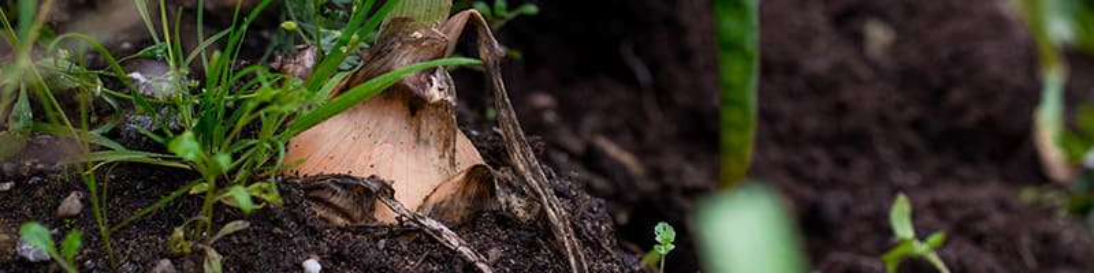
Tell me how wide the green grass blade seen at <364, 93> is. That'd be about 0.005 m.
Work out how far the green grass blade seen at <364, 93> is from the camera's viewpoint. 0.581 m, roughly.
